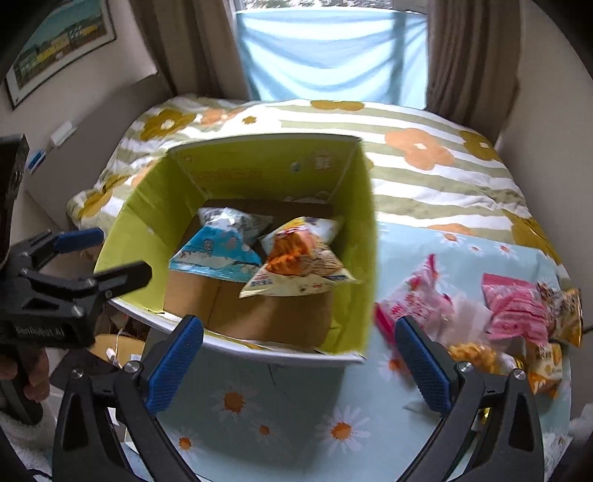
<question>Quick one: depth of pixel (216, 263)?
A) 160 mm
B) 406 mm
C) 255 mm</question>
<answer>C)</answer>
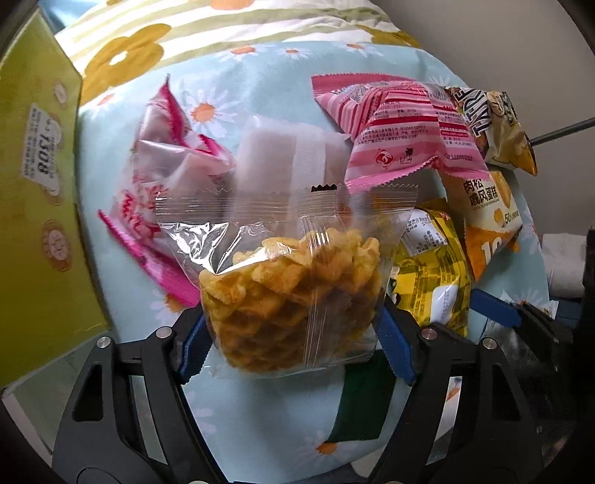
<question>Quick one: depth of pixel (406, 332)?
A) 73 mm
B) 125 mm</question>
<answer>A)</answer>
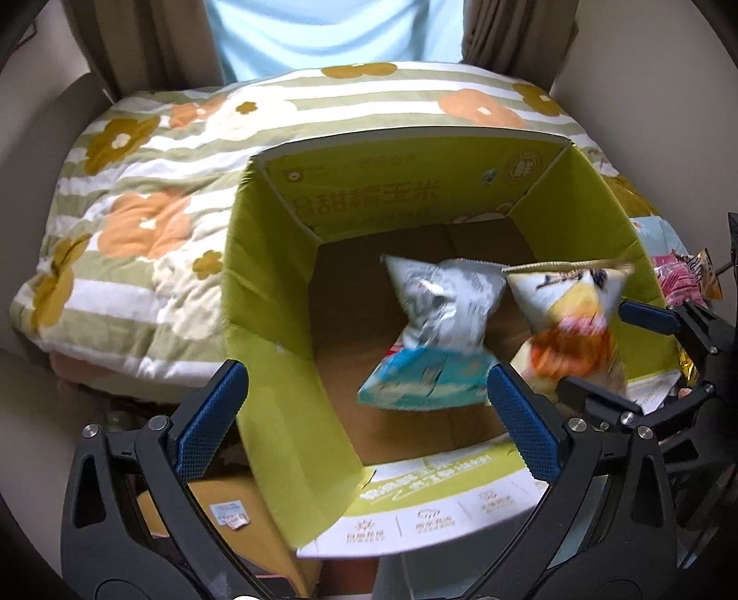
<question>Quick one: depth of pixel (207, 363)?
A) 200 mm
B) 406 mm</question>
<answer>B)</answer>
